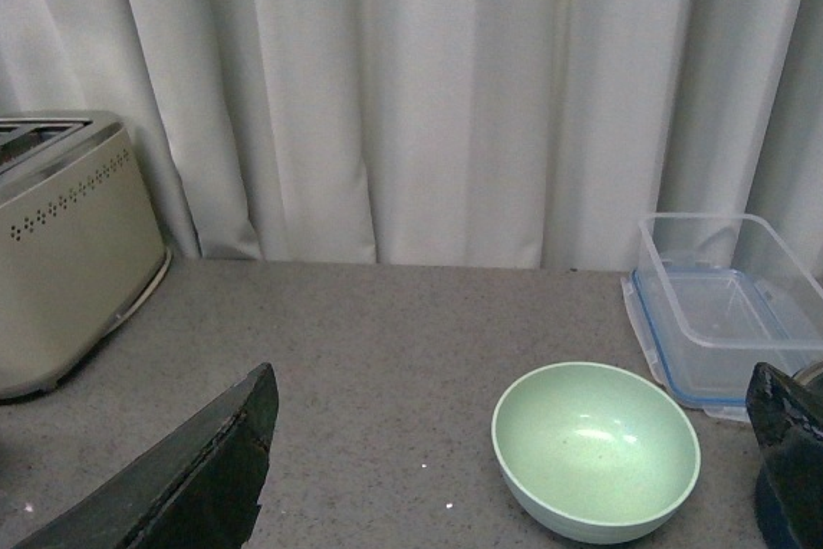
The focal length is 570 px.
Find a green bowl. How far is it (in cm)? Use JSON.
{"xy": [595, 447], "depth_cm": 42.9}
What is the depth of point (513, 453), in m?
0.402
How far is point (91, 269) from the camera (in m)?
0.538
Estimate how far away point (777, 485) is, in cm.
9.2
